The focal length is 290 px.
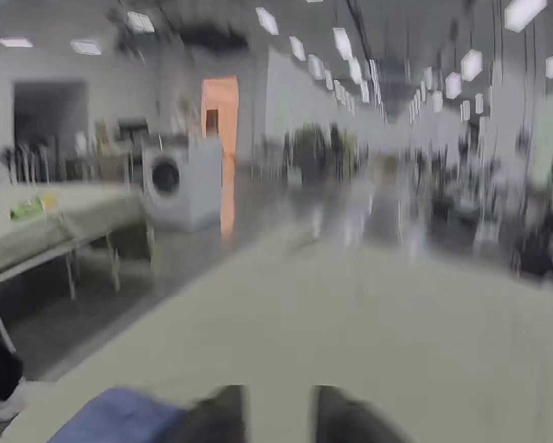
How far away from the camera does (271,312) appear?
2.008 feet

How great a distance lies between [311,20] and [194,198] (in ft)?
22.523

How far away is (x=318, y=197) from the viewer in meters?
5.053

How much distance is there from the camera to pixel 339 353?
0.489 meters

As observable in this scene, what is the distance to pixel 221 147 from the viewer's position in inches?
113.93

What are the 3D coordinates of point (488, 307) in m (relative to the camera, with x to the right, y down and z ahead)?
(0.624, 0.228, 0.674)

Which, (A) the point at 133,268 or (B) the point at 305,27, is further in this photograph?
(B) the point at 305,27

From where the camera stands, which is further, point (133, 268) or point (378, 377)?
point (133, 268)

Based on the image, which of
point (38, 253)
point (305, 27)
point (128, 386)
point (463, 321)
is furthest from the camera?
point (305, 27)

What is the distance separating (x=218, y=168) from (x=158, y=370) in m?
2.667

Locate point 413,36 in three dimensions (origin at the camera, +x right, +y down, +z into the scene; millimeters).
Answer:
(3633, -5202, 6407)

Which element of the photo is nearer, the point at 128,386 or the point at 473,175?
the point at 128,386

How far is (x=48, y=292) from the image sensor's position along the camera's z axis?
56.10 inches

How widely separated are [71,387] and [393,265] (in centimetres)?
95.5

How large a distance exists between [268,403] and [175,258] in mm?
1853

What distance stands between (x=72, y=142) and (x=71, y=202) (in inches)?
236.80

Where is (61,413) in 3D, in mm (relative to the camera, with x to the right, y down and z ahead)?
(-319, 262, 279)

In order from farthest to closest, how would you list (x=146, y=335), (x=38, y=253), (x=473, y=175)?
(x=473, y=175), (x=38, y=253), (x=146, y=335)

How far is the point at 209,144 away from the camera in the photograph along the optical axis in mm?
2676

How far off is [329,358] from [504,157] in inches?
255.26

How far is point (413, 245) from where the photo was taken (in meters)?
2.862

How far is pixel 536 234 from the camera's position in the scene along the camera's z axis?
2.068 metres

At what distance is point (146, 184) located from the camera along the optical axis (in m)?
2.659
